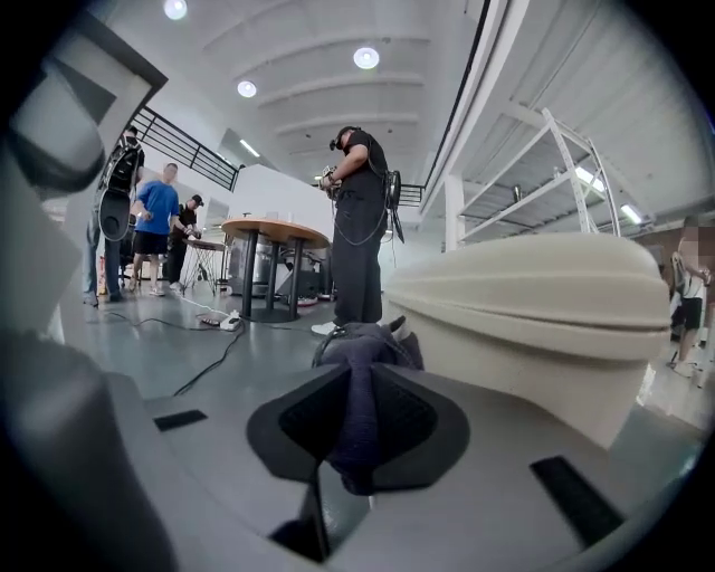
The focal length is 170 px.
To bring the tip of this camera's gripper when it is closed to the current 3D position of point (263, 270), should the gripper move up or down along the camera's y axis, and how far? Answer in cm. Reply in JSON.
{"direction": "up", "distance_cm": 18.8}

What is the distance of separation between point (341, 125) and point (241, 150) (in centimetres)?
376.8

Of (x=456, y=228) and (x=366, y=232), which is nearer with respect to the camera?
(x=366, y=232)

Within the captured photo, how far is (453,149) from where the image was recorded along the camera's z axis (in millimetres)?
2105

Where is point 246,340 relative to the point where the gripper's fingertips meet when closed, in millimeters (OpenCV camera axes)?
(-622, 282, 708)

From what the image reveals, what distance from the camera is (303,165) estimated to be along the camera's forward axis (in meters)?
6.71

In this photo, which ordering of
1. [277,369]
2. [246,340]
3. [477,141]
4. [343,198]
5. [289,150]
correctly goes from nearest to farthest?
[277,369] < [246,340] < [343,198] < [477,141] < [289,150]

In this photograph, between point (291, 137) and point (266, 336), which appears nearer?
point (266, 336)

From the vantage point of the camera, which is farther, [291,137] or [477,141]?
[291,137]

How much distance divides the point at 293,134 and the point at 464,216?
6.56 metres

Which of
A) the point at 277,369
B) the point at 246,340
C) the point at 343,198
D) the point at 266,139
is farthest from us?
the point at 266,139

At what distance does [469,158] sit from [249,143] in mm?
6713

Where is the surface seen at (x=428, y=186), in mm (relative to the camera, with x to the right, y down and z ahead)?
(1631, -2207, 3471)

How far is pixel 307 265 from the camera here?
213.6 cm

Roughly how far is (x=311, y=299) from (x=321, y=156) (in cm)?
685.2

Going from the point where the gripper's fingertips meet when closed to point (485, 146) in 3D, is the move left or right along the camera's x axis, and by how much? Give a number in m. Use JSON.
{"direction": "right", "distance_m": 1.966}

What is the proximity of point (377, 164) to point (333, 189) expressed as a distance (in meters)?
0.37

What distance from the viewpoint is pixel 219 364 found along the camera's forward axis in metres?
0.52

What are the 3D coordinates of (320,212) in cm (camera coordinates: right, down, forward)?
(-86.7, -152.7, 360.0)

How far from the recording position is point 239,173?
4.06 meters

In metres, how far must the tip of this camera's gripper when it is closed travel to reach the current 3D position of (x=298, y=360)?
0.73

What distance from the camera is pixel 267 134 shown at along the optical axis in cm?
462.6

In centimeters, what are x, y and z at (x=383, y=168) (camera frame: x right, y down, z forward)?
(17.9, -80.0, 106.4)

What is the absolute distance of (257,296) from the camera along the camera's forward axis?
2.19m

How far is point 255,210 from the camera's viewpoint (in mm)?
3802

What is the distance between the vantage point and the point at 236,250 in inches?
86.95

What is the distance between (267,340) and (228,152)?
718.7 centimetres
